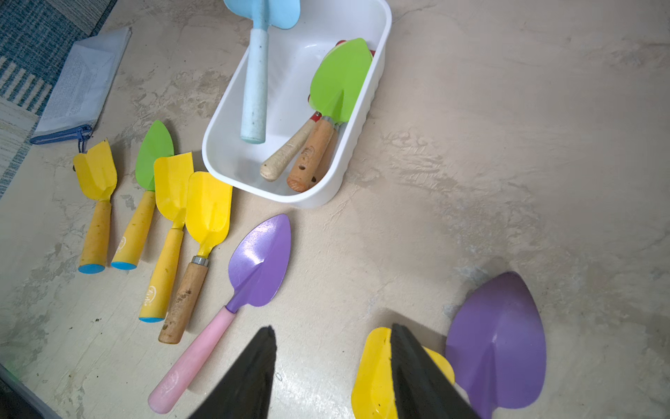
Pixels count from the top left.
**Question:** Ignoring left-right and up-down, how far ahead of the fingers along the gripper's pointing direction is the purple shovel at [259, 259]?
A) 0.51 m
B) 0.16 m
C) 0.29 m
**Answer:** B

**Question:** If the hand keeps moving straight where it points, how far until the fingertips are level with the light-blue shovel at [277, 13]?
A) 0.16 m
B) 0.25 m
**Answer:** B

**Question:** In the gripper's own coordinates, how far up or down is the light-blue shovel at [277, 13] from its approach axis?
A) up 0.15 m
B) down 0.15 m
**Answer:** A

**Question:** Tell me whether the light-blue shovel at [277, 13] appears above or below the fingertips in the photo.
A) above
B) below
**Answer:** A

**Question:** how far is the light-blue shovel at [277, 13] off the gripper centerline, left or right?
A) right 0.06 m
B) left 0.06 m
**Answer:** B

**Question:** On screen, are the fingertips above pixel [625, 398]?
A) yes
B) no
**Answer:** A

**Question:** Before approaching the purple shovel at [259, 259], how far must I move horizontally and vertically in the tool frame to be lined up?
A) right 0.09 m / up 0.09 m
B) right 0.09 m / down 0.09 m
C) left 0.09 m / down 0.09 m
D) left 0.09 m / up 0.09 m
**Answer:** C

